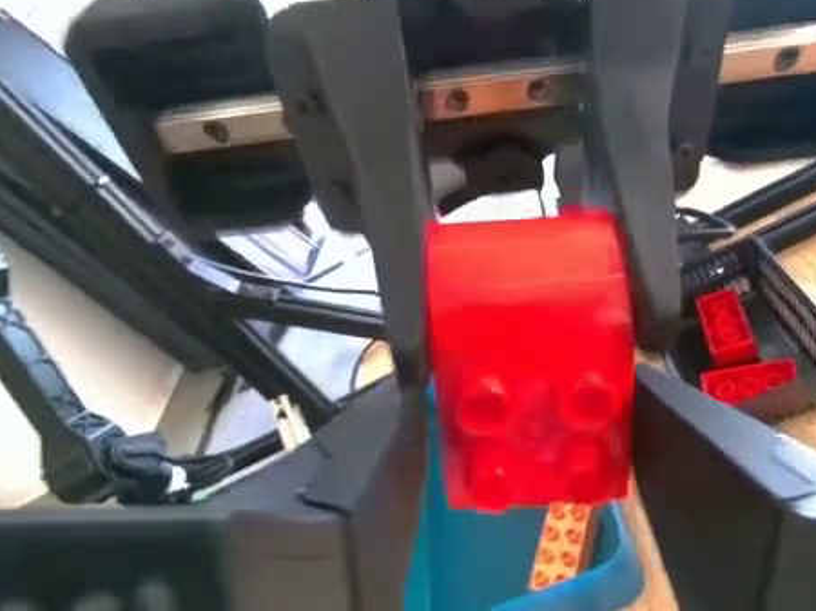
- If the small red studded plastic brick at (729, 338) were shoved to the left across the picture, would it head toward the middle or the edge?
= the middle
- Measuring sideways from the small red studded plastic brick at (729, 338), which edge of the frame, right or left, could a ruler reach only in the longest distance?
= left
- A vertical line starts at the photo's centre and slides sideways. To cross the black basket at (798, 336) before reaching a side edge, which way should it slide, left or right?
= right
